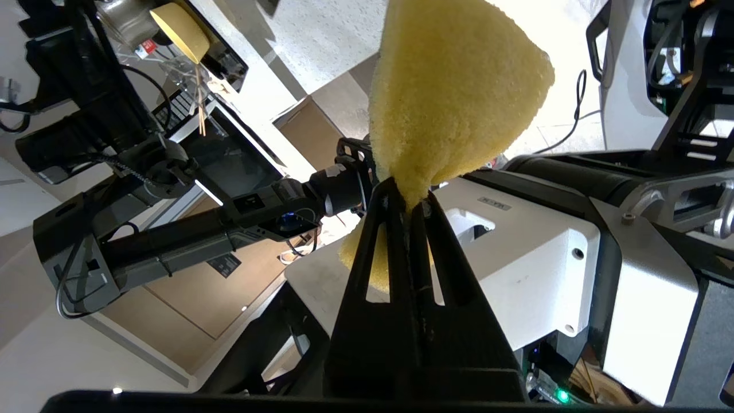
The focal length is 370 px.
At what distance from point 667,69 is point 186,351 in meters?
4.48

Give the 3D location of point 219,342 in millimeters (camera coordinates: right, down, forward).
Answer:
(-1653, 1511, 4047)

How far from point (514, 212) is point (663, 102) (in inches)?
30.12

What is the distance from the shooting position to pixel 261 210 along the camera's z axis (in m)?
0.58

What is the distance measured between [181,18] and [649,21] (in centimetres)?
95.2

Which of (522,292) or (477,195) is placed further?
(477,195)

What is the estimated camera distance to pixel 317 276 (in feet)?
1.11

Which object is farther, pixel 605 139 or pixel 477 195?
pixel 605 139

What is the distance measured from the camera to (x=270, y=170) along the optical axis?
1569 millimetres

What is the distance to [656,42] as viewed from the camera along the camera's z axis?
781mm

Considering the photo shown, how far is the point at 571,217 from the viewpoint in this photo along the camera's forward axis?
1.159 feet

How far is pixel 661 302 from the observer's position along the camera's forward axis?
0.28 metres

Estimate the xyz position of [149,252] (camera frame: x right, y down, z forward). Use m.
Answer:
(-0.303, 0.065, 0.506)

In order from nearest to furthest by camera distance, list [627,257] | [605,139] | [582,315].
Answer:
[627,257] → [582,315] → [605,139]

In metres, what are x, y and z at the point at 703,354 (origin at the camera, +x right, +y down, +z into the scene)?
(0.254, 0.113, 0.277)

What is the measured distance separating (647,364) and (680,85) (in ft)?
2.58

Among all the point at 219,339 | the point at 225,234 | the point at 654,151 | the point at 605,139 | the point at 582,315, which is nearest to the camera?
the point at 582,315

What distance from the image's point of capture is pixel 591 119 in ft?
3.64

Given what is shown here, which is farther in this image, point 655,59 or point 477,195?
point 655,59

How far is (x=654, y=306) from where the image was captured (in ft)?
0.95

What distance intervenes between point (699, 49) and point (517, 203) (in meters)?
0.68

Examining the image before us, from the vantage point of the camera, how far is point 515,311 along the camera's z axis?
339mm

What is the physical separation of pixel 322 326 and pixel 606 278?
257mm
